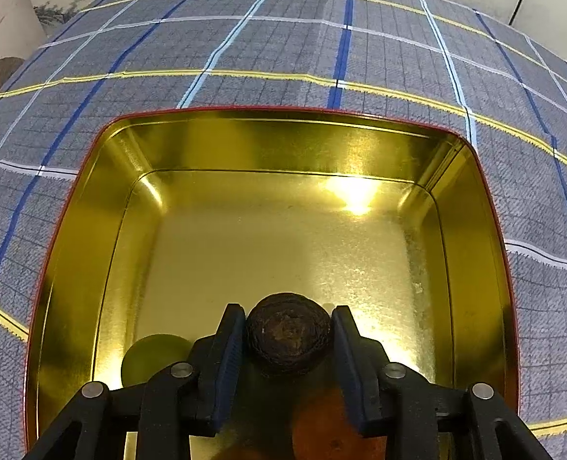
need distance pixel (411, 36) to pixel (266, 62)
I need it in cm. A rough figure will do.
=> Looks like 16 centimeters.
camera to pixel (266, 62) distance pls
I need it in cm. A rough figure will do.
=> It's about 21 centimeters away.
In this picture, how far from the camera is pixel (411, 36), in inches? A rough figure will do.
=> I'd say 10 inches.
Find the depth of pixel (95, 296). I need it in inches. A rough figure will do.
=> That's 5 inches.
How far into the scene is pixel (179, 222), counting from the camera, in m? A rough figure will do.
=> The depth is 0.15 meters.
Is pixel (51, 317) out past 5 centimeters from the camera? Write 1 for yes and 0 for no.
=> 1
